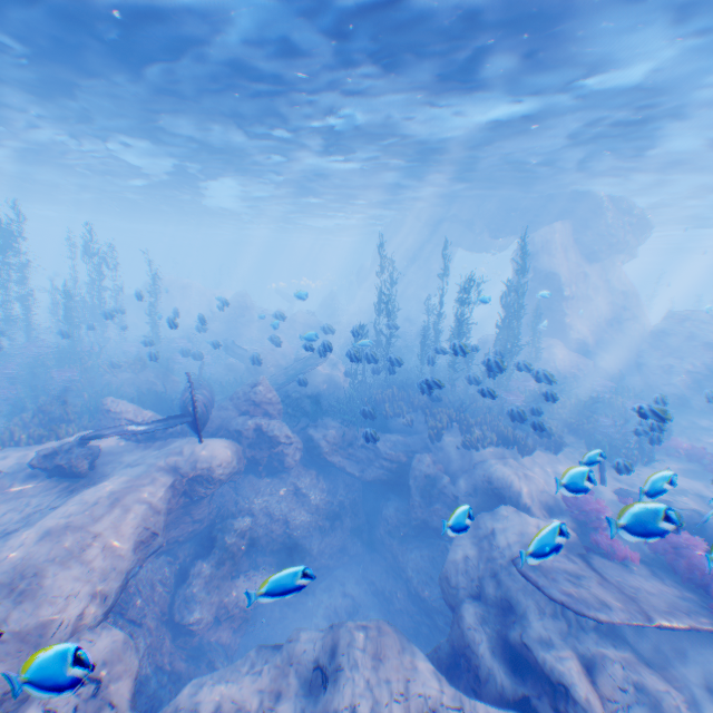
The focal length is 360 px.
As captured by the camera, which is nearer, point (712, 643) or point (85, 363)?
point (712, 643)

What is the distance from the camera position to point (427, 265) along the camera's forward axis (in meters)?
36.9

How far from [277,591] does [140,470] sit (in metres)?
7.76

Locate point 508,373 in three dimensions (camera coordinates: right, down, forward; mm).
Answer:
(7352, 835, 17234)

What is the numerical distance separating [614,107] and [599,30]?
189 inches

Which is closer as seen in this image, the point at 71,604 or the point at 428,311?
the point at 71,604

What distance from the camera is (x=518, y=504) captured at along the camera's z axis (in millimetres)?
10414

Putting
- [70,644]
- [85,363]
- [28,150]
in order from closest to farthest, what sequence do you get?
1. [70,644]
2. [85,363]
3. [28,150]

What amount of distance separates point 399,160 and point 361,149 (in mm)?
2506

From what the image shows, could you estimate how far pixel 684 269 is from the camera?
77.7 m

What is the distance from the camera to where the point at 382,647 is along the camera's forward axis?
6.68 m

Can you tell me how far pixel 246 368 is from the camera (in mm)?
20812

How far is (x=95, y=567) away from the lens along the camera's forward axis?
6.95 meters

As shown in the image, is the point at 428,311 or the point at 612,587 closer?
the point at 612,587

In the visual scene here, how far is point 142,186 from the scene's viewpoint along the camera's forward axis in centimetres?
2936

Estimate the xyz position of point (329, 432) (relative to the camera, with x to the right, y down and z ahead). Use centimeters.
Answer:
(-111, 312, 1455)

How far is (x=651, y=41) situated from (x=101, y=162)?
92.5 ft

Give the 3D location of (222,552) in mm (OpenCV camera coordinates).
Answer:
(-4048, 5896, 10750)

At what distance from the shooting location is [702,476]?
1282 cm

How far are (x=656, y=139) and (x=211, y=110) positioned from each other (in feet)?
62.0

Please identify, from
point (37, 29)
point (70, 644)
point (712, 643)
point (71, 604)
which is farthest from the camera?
point (37, 29)

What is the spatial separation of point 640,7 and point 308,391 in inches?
686

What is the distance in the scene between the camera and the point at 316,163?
2086 centimetres
